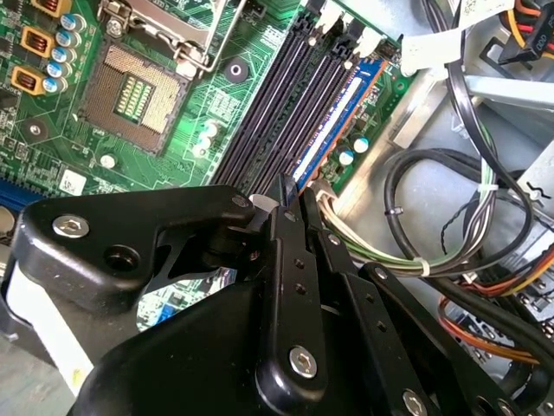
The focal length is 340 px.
### The spot at pixel (302, 325) — depth in inches? Answer in JSON.
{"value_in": 2.8}

### For the log: distance between the spot at pixel (362, 26) and the spot at pixel (434, 135) in inches? Answer in JSON.
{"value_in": 3.3}

### I'm checking: the spot at pixel (273, 56) further than 3 inches from the camera? Answer in JSON.
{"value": true}

### Could you estimate how far the spot at pixel (457, 81) is from the camera in inches? Answer in JSON.
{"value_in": 5.7}

### I'd like the distance from the camera to the spot at pixel (213, 325). In inches, please. Answer in JSON.
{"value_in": 2.7}

### How distant is the spot at pixel (302, 325) from the spot at pixel (457, 81) in inches? Answer in JSON.
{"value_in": 5.1}

